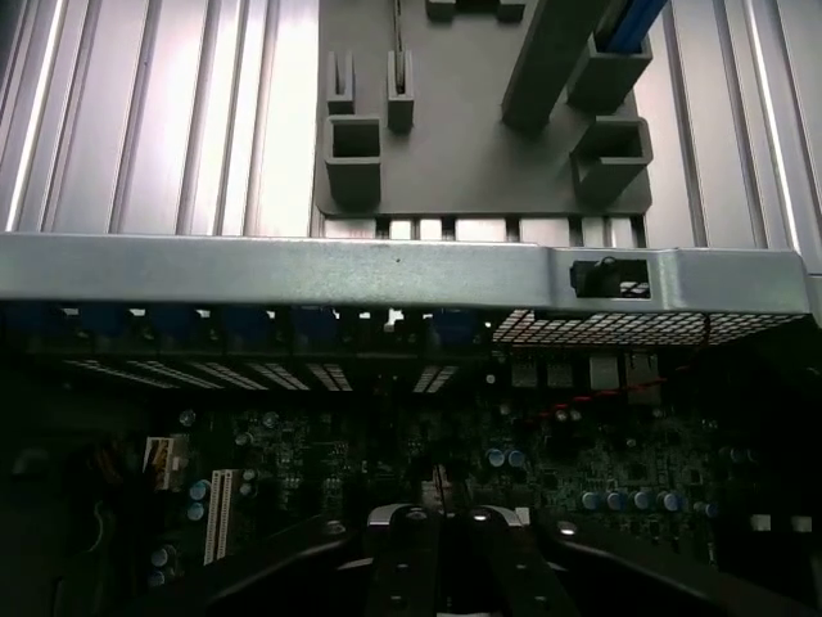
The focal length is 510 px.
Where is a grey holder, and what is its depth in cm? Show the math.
Pixel: (612, 153)
Edges: (584, 134), (633, 179)
Apparent size = sqrt((633 - 584)**2 + (179 - 134)**2) = 67 px
True size ~ 3.9 cm
Distance from the camera = focal length * true size / apparent size = 510 * 3.9 / 67 = 29.7 cm
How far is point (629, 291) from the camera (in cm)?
12.5
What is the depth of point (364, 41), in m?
0.340
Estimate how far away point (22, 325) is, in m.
0.149
